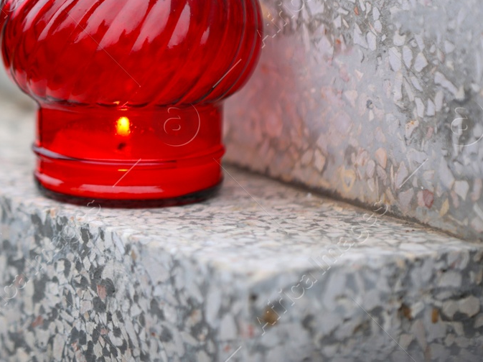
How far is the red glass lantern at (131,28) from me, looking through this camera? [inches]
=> The camera is 22.8 in from the red glass lantern at (131,28).
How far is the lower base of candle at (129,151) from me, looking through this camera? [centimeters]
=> That's 60.2 cm.
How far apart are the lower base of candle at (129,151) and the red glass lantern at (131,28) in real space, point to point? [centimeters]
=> Looks like 4.9 cm.
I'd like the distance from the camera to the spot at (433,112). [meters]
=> 0.577 m or so.
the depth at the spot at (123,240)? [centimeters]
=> Close to 58.1 cm.
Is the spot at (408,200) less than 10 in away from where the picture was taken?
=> Nope
